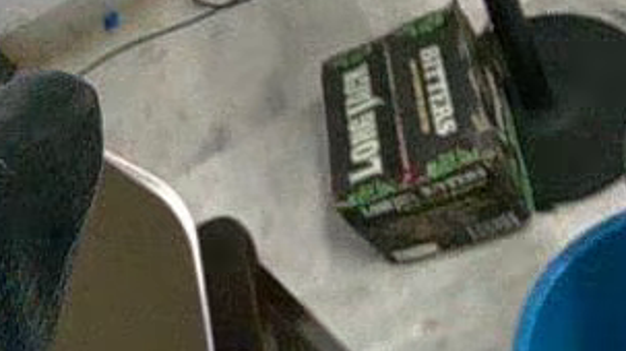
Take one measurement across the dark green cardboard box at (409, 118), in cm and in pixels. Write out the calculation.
True span ~ 25.1 cm
Edges: (382, 37), (452, 246)
Span in the image = sqrt((452 - 382)**2 + (246 - 37)**2) = 220 px
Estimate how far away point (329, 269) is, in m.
1.00
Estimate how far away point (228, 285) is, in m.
0.53
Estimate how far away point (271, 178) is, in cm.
111.8
